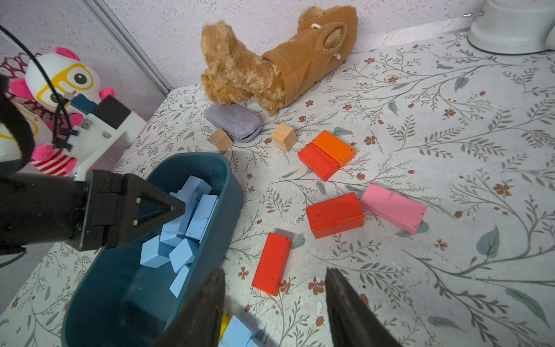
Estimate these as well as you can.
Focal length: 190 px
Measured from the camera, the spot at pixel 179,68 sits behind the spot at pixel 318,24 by 30.0cm.
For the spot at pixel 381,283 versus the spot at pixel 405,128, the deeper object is the spot at pixel 405,128.
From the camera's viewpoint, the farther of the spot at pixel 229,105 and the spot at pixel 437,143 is the spot at pixel 229,105.
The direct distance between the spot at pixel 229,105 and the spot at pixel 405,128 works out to 31.5cm.
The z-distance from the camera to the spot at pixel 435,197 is 22.2cm.
